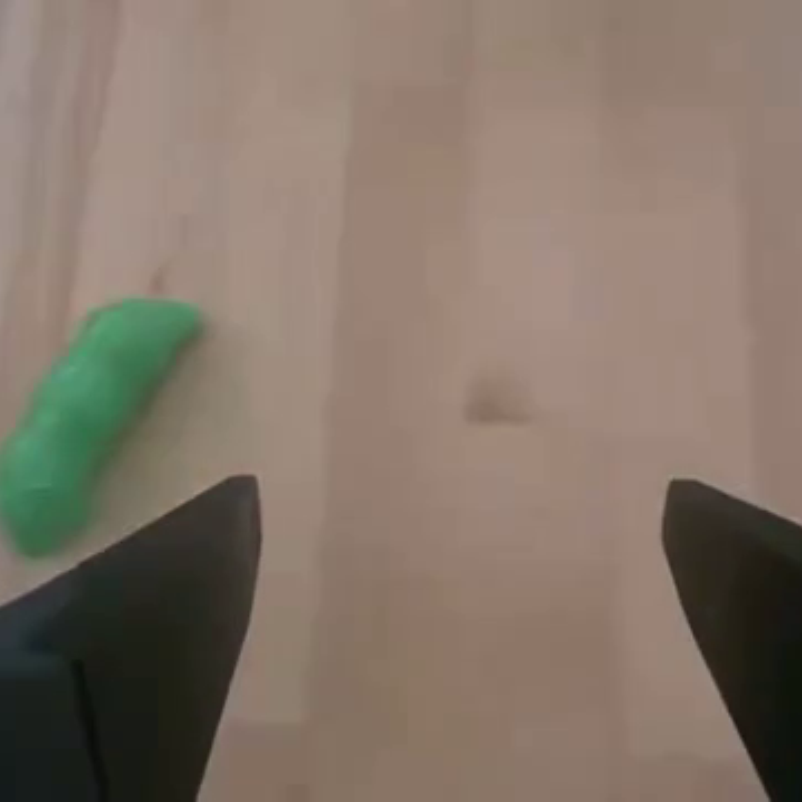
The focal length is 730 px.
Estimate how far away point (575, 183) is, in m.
0.26
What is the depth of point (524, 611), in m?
0.22
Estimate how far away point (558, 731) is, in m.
0.21
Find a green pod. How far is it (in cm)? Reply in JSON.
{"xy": [99, 386], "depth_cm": 21.9}
